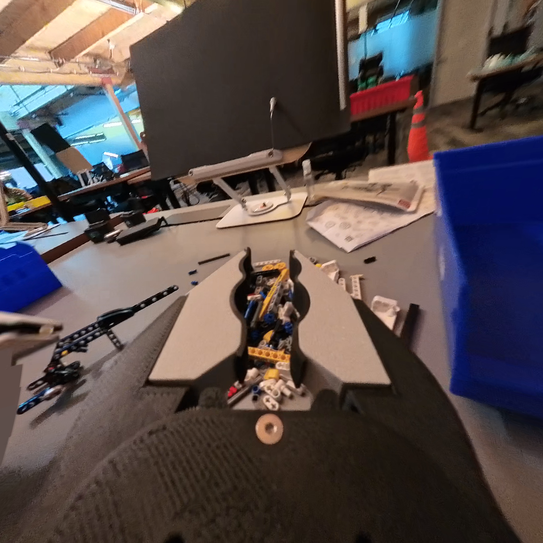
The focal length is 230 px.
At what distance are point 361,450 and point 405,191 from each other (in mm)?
492

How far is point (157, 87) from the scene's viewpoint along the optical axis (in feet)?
1.644

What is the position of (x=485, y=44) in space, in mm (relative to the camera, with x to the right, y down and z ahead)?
(4163, -4422, 4439)

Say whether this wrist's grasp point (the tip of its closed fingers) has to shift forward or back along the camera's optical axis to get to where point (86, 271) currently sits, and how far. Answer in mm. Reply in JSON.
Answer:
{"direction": "forward", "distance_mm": 420}

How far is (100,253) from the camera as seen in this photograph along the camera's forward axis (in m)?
0.667

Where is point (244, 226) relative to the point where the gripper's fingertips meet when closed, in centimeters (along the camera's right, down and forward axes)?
(-6.5, -9.2, 39.2)

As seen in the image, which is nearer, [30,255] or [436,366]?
[436,366]

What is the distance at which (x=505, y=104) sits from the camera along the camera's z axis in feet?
10.950

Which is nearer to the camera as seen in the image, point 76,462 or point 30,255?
point 76,462

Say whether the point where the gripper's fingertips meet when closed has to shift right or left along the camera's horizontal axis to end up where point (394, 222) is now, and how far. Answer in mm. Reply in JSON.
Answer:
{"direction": "right", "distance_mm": 202}

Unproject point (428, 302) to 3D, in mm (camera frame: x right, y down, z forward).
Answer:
(163, 32, 235)

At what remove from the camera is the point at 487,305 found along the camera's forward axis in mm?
215

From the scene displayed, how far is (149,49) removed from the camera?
1.604 feet

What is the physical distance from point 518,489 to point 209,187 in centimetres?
229.9

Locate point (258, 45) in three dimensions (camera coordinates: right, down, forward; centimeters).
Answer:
(-2.4, -39.6, 40.0)

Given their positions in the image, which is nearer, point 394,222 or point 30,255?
point 394,222

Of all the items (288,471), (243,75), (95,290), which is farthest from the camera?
(95,290)

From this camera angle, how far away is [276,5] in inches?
14.76

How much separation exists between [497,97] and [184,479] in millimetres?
6084

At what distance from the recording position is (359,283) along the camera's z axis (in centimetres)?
27.6

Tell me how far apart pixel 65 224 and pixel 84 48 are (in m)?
6.488

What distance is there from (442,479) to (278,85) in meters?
0.512

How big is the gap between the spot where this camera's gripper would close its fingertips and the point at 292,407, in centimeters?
13.1

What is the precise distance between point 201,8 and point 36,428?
27.05 inches

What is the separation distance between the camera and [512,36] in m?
3.081

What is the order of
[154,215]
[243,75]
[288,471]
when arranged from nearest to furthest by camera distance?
[288,471]
[243,75]
[154,215]

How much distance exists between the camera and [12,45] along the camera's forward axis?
417.6 centimetres
